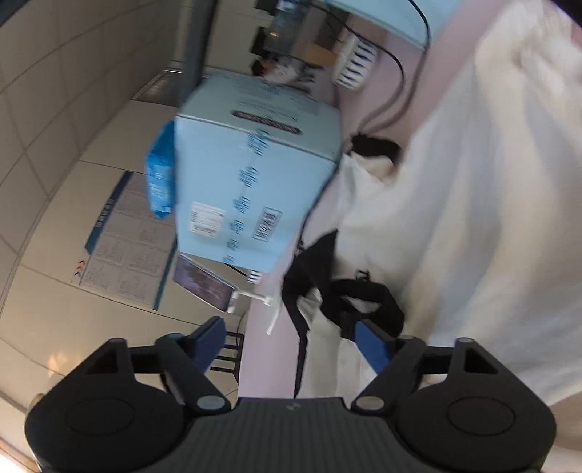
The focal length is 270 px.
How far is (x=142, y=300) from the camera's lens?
1717 millimetres

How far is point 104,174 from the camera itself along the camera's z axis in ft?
6.553

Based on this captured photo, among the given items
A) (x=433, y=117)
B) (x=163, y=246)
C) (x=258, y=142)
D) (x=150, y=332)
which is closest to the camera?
(x=433, y=117)

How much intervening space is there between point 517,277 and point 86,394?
0.181m

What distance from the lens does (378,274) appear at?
9.79 inches

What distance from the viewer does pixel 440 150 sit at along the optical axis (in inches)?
7.58

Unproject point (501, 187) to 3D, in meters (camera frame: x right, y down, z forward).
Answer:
(0.129, -0.044, 0.127)

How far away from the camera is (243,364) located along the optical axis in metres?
0.800

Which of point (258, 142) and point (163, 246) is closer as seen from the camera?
point (258, 142)

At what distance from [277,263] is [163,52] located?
13.026 ft

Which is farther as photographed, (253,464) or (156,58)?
(156,58)

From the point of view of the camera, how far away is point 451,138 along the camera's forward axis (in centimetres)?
18.0

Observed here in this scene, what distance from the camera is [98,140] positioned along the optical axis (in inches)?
83.52

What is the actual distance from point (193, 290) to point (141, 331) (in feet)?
4.541

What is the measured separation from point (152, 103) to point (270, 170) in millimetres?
3220

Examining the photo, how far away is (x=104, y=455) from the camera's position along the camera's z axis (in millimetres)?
31

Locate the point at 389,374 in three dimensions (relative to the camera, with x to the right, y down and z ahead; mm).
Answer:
(27, 32, 66)

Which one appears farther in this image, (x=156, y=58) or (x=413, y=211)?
(x=156, y=58)

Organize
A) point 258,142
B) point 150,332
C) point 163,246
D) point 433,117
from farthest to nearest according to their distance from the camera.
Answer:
1. point 163,246
2. point 150,332
3. point 258,142
4. point 433,117

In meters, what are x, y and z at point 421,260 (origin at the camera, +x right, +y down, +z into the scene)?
(0.099, 0.001, 0.193)

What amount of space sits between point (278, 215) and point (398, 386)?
508mm

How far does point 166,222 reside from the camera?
2.026 metres

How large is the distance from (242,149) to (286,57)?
2.431 m
